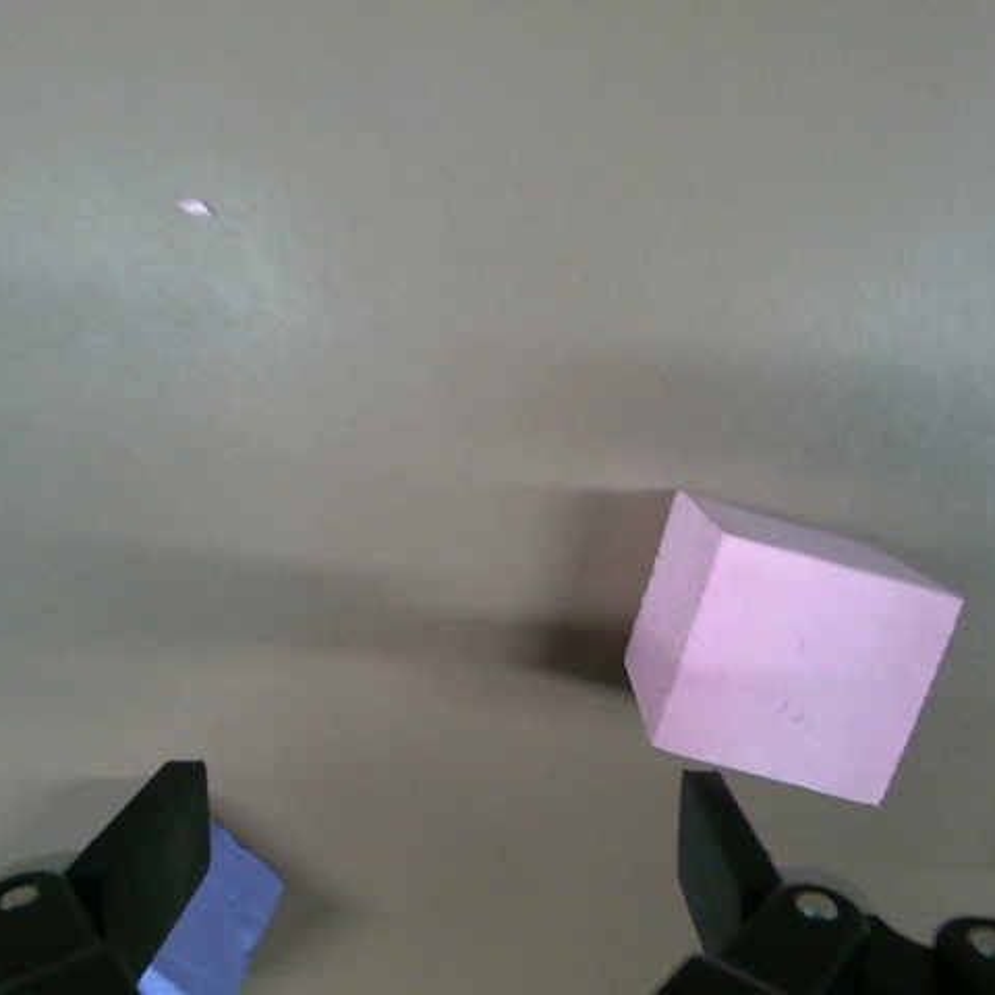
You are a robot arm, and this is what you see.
Determine the left-right offset of the pink block at (786, 647) from the fingertips.
It comes to 8.3 centimetres right.
Is the light blue block at (206, 954) leftward or rightward of the gripper?
Left, judging by the image.
What's the z-distance of the pink block at (786, 647) from the camera?
Somewhere near 20.1 centimetres.
In the wrist cam, what up/down offset separates the end effector's pointing axis from the pink block at (786, 647)?
I'd say 2.3 centimetres up.
